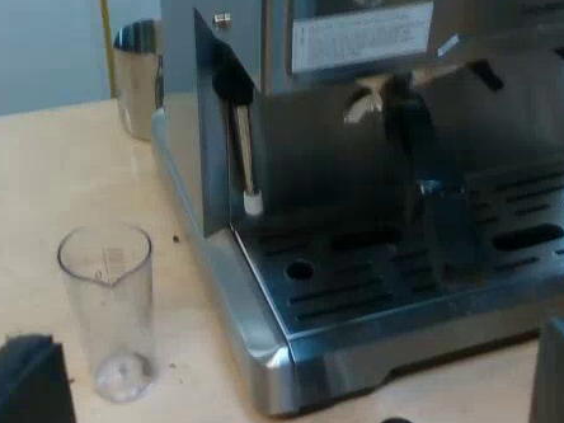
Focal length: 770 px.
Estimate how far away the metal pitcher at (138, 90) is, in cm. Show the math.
Real size ≈ 10.6 cm
Opposite edges: (135, 21), (141, 139)
Size in pixels = √((141 − 135)² + (139 − 21)²) = 118 px
Distance = focal length × real size ÷ size in pixels = 770 × 10.6 ÷ 118 = 69.2 cm
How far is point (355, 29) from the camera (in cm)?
34.5
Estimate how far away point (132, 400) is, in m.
0.484
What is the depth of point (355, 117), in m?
0.462
